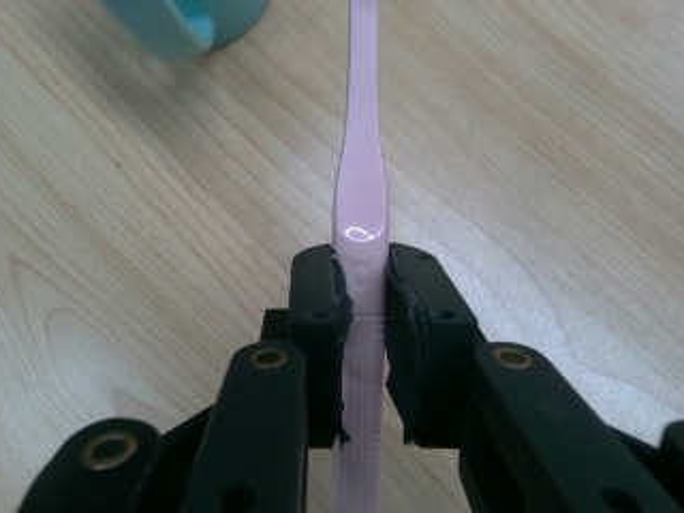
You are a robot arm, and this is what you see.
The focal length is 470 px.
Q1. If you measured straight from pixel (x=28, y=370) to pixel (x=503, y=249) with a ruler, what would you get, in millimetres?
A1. 182 mm

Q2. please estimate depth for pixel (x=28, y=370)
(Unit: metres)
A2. 0.170 m

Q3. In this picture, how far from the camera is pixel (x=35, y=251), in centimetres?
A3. 18.1 cm

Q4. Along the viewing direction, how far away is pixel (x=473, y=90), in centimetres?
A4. 18.1 cm

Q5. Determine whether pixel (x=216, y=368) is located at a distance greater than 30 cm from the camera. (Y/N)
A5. N

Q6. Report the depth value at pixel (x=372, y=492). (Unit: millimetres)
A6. 97 mm

